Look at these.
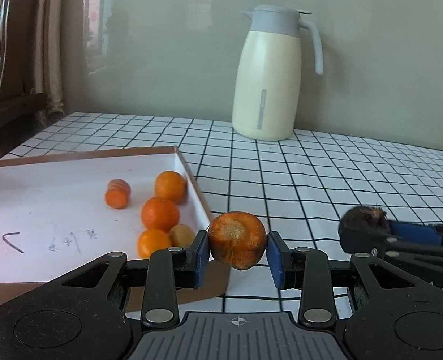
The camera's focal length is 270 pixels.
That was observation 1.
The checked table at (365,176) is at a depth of 42.6 cm.
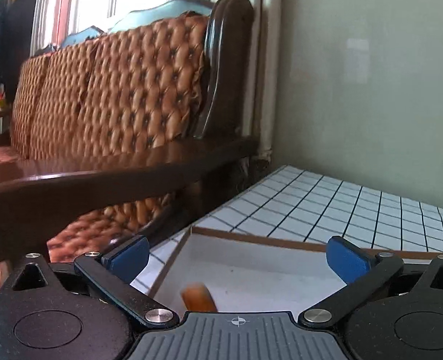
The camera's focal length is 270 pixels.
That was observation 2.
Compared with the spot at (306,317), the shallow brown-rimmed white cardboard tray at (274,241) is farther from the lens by 21.1 cm.
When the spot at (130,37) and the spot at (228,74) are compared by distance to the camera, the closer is the spot at (228,74).
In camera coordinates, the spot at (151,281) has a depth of 25.9 cm.
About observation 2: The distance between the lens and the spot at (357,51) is 49.9 cm.
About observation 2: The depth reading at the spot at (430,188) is 47.4 cm.
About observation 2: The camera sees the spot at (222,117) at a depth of 57.1 cm.
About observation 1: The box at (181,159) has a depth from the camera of 32.9 cm.
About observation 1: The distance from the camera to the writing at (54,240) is 23.3 cm.
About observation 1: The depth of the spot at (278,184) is 38.1 cm.
